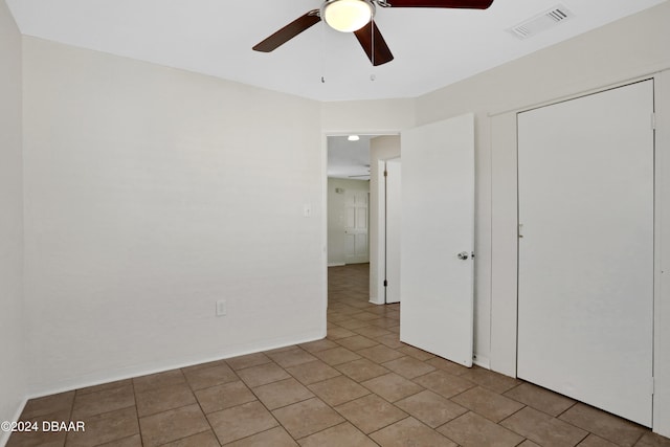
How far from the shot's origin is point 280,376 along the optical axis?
2705mm

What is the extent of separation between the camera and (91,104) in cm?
252

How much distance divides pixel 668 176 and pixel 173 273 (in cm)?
335

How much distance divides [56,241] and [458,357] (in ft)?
10.4

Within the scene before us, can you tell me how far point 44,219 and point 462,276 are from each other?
311 cm

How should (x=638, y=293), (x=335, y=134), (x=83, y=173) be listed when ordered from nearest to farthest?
(x=638, y=293), (x=83, y=173), (x=335, y=134)

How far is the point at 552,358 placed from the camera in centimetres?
246

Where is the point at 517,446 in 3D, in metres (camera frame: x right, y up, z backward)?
(0.97, -1.18, -1.86)

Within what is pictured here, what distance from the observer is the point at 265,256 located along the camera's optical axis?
10.7ft

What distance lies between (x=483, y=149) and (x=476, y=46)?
80cm

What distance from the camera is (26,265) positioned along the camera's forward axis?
231 centimetres

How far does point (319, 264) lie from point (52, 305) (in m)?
2.14

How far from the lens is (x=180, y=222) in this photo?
285cm

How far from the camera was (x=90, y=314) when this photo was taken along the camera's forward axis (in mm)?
2512

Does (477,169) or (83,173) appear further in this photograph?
(477,169)

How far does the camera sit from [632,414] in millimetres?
2082

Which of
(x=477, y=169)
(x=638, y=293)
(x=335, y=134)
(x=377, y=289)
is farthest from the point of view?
(x=377, y=289)

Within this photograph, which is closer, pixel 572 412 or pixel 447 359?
pixel 572 412

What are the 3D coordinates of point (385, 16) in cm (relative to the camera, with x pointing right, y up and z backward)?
(30, 121, -205)

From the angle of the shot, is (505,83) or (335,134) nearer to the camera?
(505,83)

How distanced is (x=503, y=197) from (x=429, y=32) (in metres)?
1.34

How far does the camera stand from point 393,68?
2818mm

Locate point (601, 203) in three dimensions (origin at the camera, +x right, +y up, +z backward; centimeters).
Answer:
(169, 13, -222)
